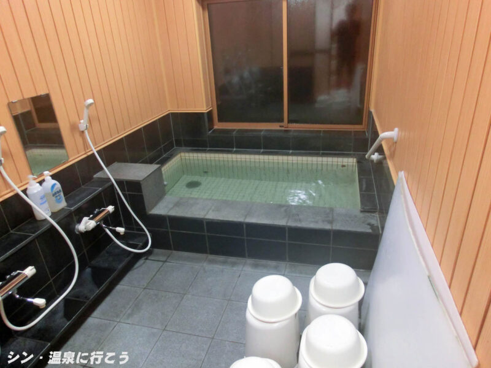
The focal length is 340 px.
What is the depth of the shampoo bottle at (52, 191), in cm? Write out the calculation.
Edges: (45, 171), (59, 210)
Real span ≈ 27.9 cm
Apparent span = √((59 - 45)² + (210 - 171)²) = 41 px
Distance = focal length · real span / apparent span = 340 · 27.9 / 41 = 231.4 cm
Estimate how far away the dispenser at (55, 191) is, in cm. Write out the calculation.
Edges: (45, 171), (59, 210)
Real span ≈ 28.0 cm
Apparent span = √((59 - 45)² + (210 - 171)²) = 41 px
Distance = focal length · real span / apparent span = 340 · 28.0 / 41 = 232.2 cm
